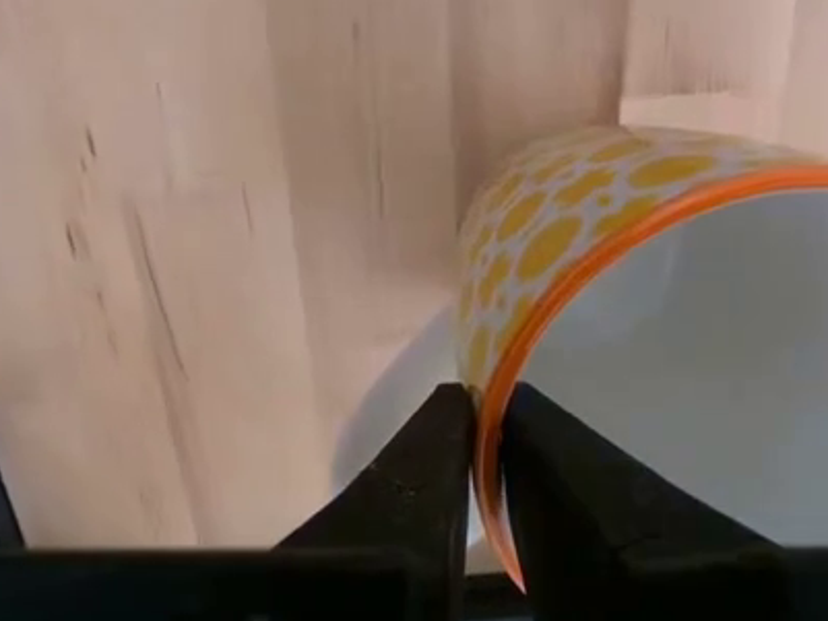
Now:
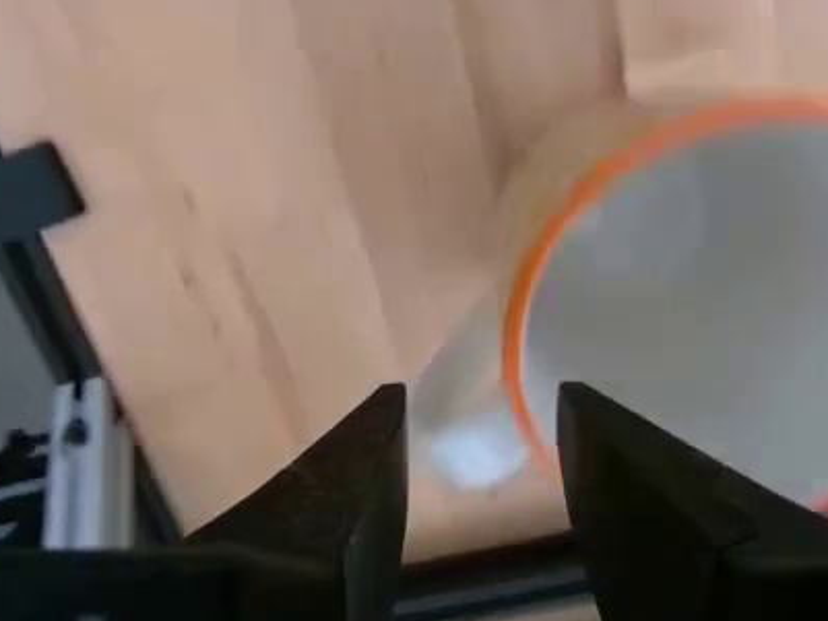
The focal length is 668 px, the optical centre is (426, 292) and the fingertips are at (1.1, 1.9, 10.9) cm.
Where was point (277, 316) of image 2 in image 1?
[177, 299]
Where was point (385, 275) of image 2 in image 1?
[314, 271]
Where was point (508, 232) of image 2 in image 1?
[472, 248]
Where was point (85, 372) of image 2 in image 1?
out of view
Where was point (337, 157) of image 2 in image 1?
[282, 131]
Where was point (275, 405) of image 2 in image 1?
[157, 398]
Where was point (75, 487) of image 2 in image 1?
out of view
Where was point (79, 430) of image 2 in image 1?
out of view
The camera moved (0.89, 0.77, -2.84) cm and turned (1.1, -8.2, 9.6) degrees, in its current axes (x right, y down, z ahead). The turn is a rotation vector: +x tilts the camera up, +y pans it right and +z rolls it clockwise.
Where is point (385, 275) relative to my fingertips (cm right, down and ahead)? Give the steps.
In image 1: (314, 271)
Lens distortion: small
Corrected for the turn = (314, 271) rotated by (-1.1, 8.2, -9.6) degrees = (409, 295)
Parallax in x = 409 - 385 = 24 px
Pixels from centre = 409 - 426 = -17 px
Depth = (focal length · move right - pixels from centre · move ahead) / parallax = (668 · 0.89 - (-17) · (-2.84)) / 24 = (594.52 - 48.28) / 24 = 546.24 / 24 = 22.8 cm
Right of the camera = (x - centre x) · depth / focal length = (385 - 426) · 22.8 / 668 = -1.4 cm
Down from the camera = (y - centre y) · depth / focal length = (275 - 292) · 22.8 / 668 = -0.6 cm
Offset = (right, down, depth) - fingertips = (-1.4, -0.6, 22.8) - (1.1, 1.9, 10.9) = (-2.5, -2.5, 11.9) cm
Between the fingers? no
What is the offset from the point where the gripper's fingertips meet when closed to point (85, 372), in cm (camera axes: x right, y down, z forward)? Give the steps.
In image 1: out of view, so can't triangulate
Depth ≈ 23.9 cm
Right of the camera = (x - centre x) · depth / focal length = (85 - 426) · 23.9 / 668 = -12.2 cm
Down from the camera = (y - centre y) · depth / focal length = (372 - 292) · 23.9 / 668 = 2.9 cm
Offset = (right, down, depth) - fingertips = (-12.2, 2.9, 23.9) - (1.1, 1.9, 10.9) = (-13.3, 1.0, 13.0) cm
Between the fingers? no
